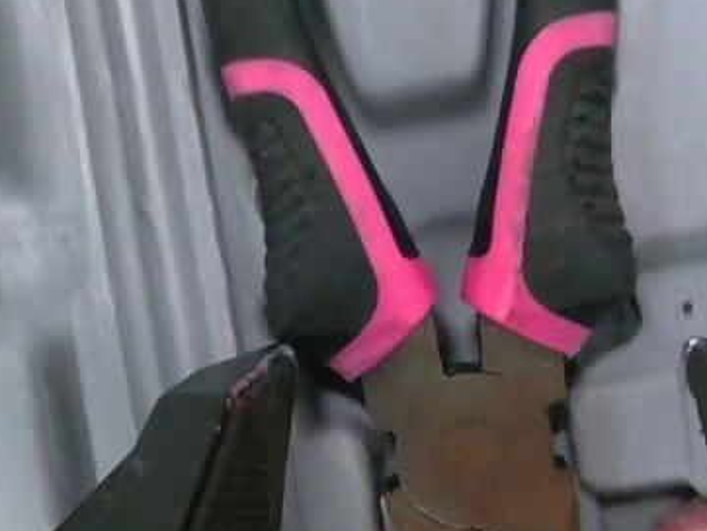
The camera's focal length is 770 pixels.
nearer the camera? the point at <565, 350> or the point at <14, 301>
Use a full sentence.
Between the point at <565, 350> and the point at <14, 301>, the one more in the foreground is the point at <565, 350>.
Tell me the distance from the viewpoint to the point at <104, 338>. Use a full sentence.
The distance from the camera to the point at <104, 338> is 12.0 centimetres.
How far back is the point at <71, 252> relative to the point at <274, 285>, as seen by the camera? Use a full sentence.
The distance from the camera to the point at <71, 252> exceeds that to the point at <274, 285> by 2.0 centimetres.
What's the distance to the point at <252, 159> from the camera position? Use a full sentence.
The estimated depth of the point at <252, 159> from the camera is 11.1 centimetres.
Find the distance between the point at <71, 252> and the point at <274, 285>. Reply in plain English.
Straight-line distance, the point at <71, 252> to the point at <274, 285>: 4.0 centimetres.
